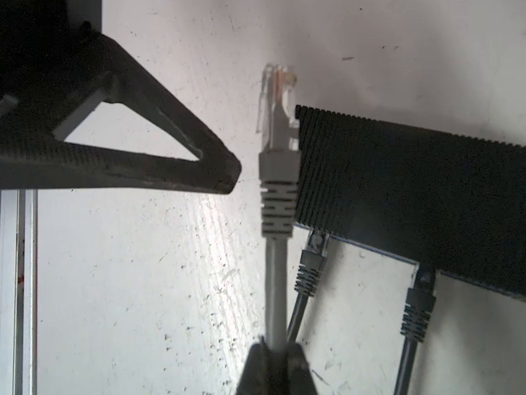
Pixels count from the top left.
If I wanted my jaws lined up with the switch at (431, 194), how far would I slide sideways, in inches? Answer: 3.2 right
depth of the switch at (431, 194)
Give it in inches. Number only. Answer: 6.7
